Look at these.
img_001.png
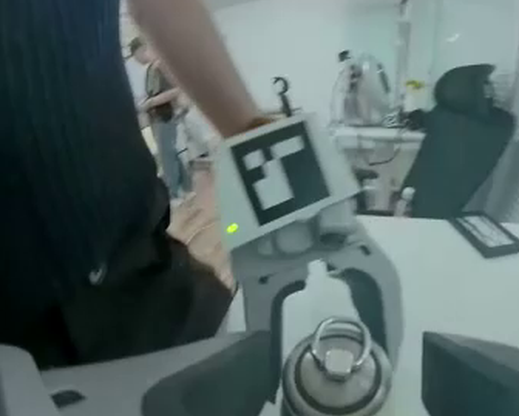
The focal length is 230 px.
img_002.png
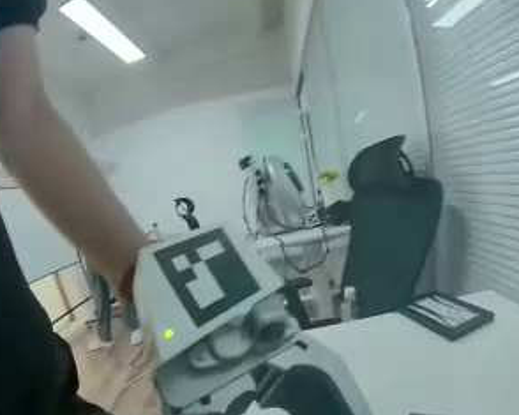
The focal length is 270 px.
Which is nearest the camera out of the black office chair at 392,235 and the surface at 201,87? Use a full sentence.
In this photo, of the black office chair at 392,235 and the surface at 201,87, the one closer to the camera is the black office chair at 392,235.
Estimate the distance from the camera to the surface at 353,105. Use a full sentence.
The distance between the camera and the surface at 353,105 comes out to 55.8in.
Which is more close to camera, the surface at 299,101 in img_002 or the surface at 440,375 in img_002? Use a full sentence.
The nearer to the camera, of the surface at 299,101 in img_002 and the surface at 440,375 in img_002, is the surface at 440,375 in img_002.
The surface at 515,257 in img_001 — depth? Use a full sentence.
In camera coordinates, the surface at 515,257 in img_001 has a depth of 9.6in.
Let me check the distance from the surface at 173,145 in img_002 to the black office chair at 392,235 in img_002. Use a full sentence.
The vector from the surface at 173,145 in img_002 to the black office chair at 392,235 in img_002 has a length of 156.8in.
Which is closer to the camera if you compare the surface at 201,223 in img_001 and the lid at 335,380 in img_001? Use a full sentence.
Comparing the surface at 201,223 in img_001 and the lid at 335,380 in img_001, the smaller distance from the camera belongs to the lid at 335,380 in img_001.
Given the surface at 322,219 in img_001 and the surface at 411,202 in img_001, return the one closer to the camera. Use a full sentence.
Between the surface at 411,202 in img_001 and the surface at 322,219 in img_001, the nearer to the camera turns out to be the surface at 322,219 in img_001.
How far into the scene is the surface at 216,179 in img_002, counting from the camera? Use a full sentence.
Relative to the camera, the surface at 216,179 in img_002 sits at a depth of 162.9in.
